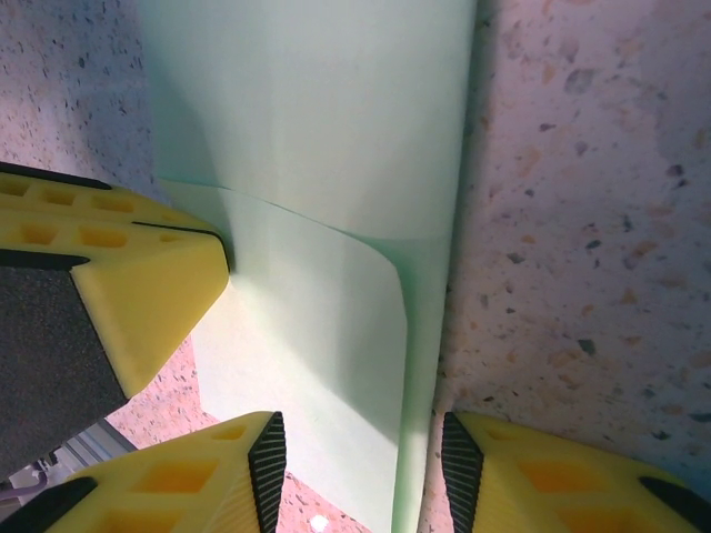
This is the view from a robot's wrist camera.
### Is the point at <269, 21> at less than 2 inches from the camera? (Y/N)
N

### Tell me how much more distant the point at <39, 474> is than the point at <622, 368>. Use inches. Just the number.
13.8

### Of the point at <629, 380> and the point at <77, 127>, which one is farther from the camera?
point at <77, 127>

